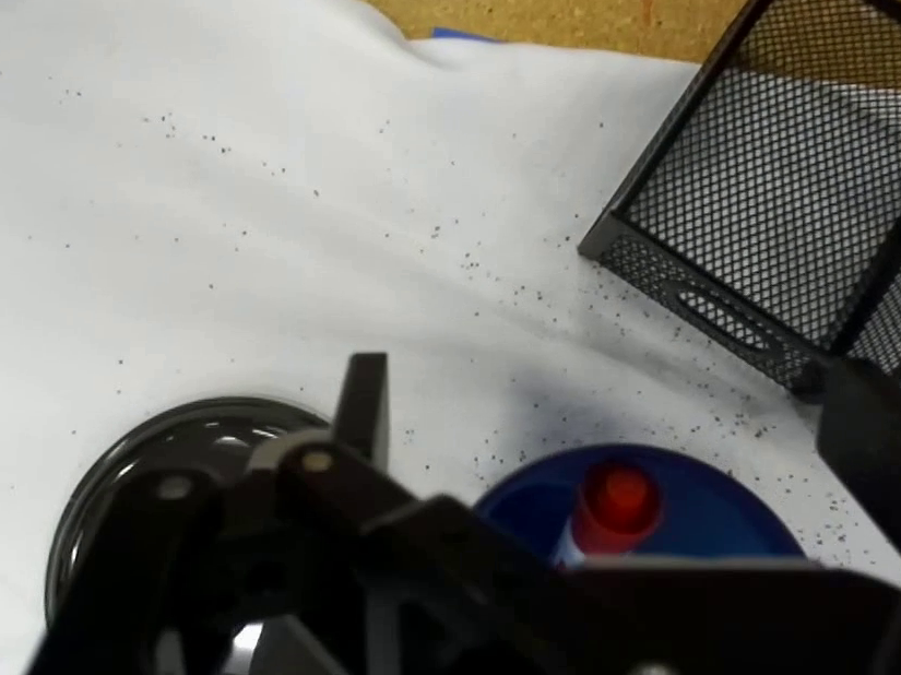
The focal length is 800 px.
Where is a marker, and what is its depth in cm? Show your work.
Pixel: (615, 520)
Endpoints: (575, 507), (646, 537)
Span in the image = sqrt((646 - 575)**2 + (537 - 507)**2) = 77 px
Real span ~ 1.6 cm
Depth = focal length * real span / span in the image = 800 * 1.6 / 77 = 16.6 cm
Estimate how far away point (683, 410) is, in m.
0.278
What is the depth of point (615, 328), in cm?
28.9
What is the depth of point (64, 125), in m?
0.294
